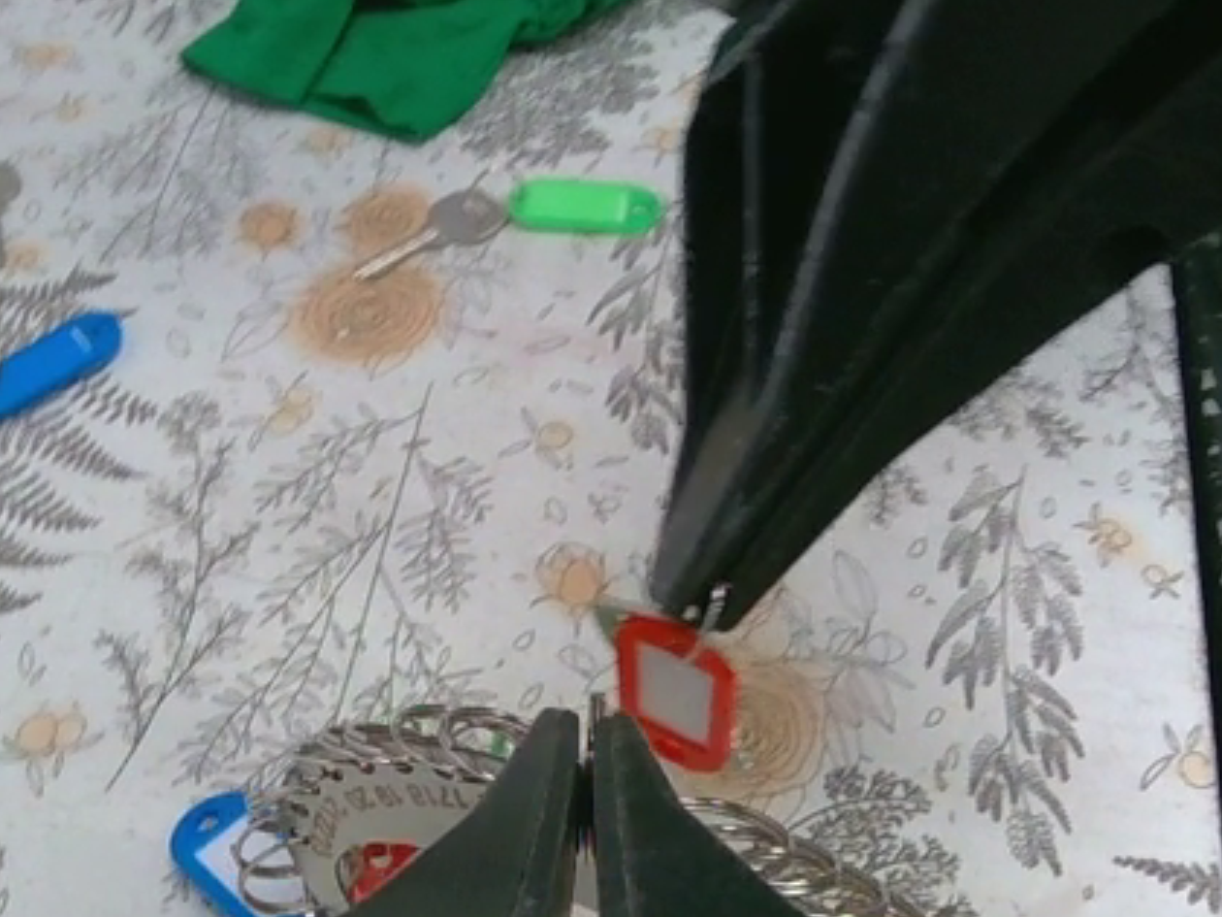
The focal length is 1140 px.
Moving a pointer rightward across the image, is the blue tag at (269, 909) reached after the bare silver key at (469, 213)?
no

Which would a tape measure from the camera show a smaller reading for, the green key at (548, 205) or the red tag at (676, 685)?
the red tag

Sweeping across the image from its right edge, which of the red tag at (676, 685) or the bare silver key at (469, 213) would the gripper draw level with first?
the red tag

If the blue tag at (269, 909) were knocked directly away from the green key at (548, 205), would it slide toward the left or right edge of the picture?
left

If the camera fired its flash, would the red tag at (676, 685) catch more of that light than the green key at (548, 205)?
yes

